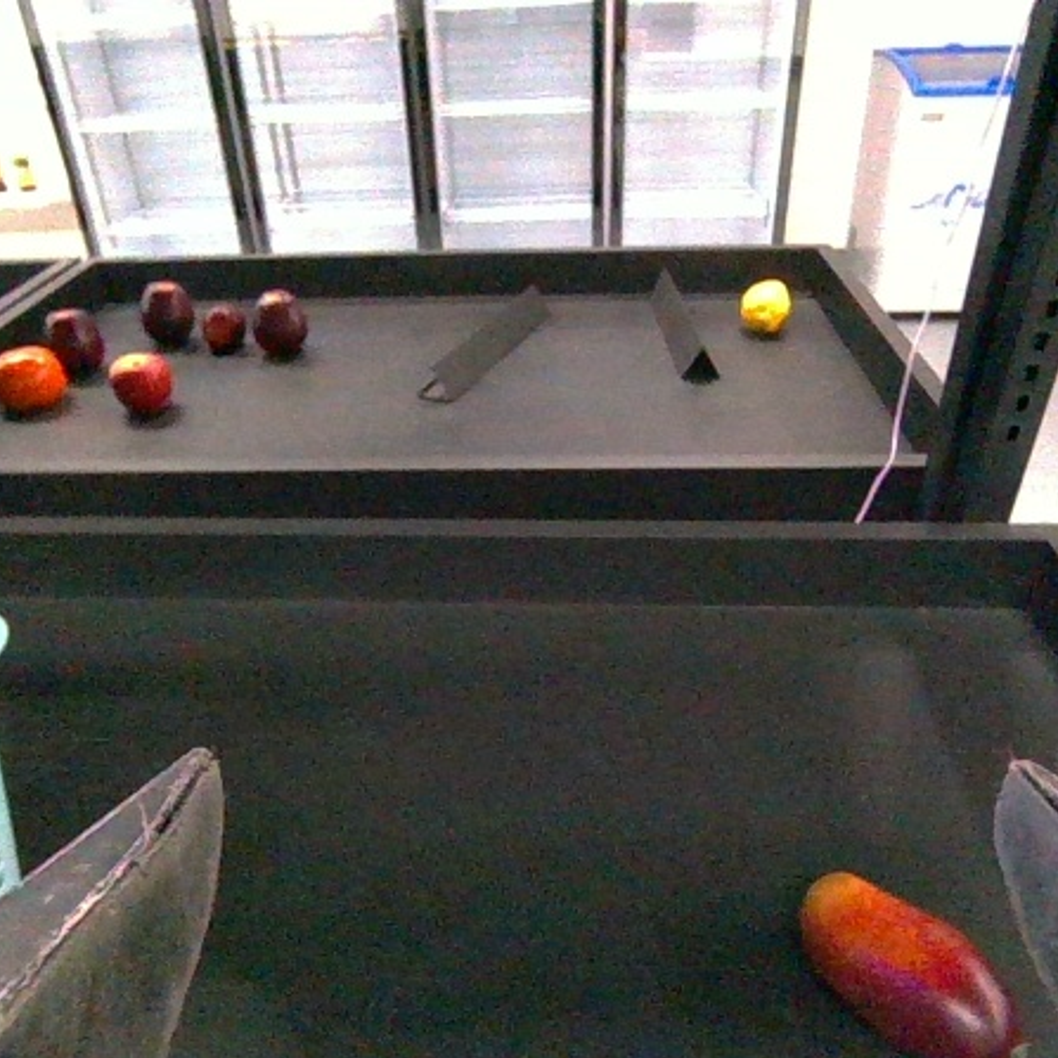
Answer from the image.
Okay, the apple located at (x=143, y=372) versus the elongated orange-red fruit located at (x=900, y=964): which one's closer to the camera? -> the elongated orange-red fruit
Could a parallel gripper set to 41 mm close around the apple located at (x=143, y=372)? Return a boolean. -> false
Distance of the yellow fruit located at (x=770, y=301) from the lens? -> 1324 mm
